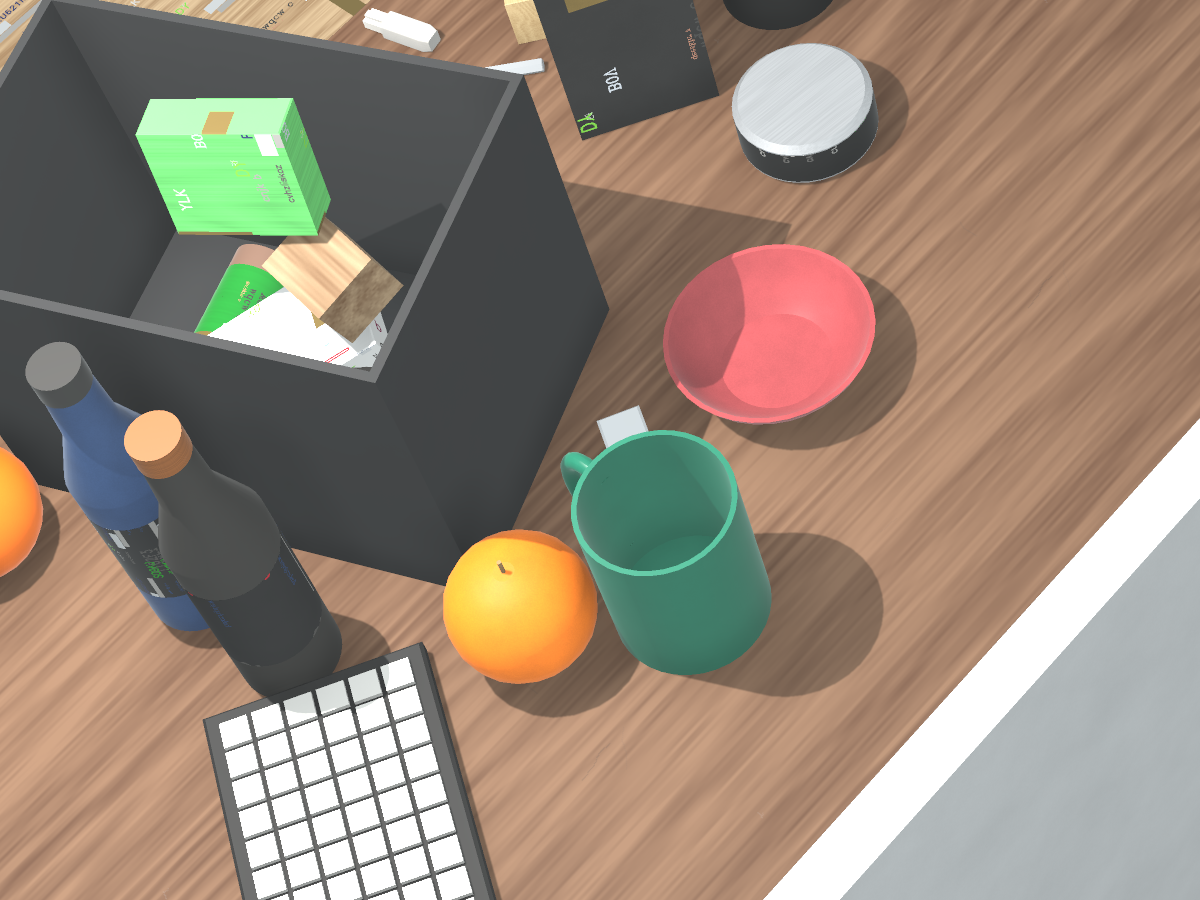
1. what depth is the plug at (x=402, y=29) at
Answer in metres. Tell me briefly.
Measured from the camera, the plug at (x=402, y=29) is 1.8 m away.
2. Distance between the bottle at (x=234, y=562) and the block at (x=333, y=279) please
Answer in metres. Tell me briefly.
The bottle at (x=234, y=562) and the block at (x=333, y=279) sit about 0.2 m from each other.
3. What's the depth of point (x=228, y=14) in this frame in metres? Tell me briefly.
From where the picture was taken, point (x=228, y=14) is about 2.9 m away.
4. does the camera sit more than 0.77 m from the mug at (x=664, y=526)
yes
